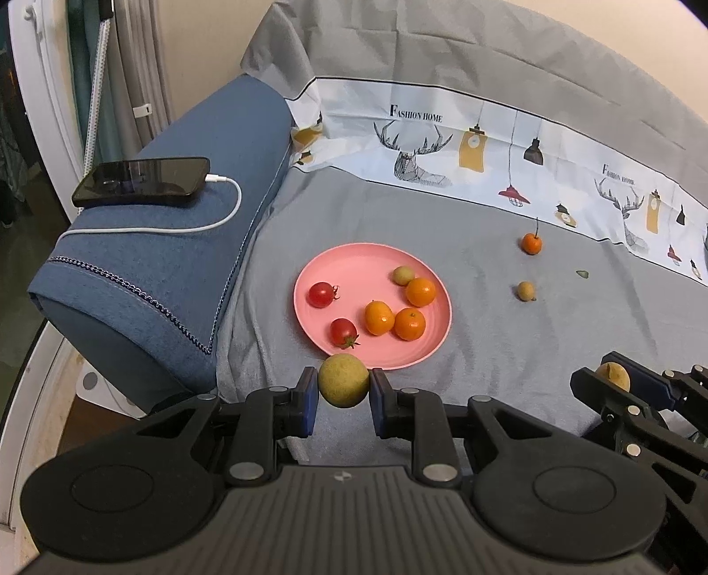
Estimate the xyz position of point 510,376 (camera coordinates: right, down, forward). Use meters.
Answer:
(0.208, 0.102, 0.371)

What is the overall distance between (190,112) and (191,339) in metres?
0.403

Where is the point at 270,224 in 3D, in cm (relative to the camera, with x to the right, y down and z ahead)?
(-11.2, -10.6, 47.4)

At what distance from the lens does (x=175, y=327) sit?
0.855ft

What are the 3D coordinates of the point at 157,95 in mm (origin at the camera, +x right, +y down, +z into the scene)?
(-569, -607, 740)

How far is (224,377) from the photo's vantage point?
1.050 ft

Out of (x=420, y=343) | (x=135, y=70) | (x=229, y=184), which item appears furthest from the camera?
(x=135, y=70)

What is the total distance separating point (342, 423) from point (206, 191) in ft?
0.954

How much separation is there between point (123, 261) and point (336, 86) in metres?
0.590

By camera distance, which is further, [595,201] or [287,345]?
[595,201]

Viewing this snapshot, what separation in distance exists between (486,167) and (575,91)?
349 millimetres

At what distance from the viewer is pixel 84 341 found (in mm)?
243

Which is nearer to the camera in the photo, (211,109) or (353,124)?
(211,109)

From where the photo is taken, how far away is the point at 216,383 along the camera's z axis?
1.048ft

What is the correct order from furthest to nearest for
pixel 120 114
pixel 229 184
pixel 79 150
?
1. pixel 79 150
2. pixel 120 114
3. pixel 229 184

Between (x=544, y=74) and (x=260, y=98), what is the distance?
650 millimetres

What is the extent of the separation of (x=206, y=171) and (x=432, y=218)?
0.392m

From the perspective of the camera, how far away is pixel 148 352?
0.234m

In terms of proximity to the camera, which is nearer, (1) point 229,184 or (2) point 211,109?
(1) point 229,184

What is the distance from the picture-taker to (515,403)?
1.140ft

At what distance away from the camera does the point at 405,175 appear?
2.090 feet

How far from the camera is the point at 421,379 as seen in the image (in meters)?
0.363

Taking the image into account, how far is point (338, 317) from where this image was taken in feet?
1.319
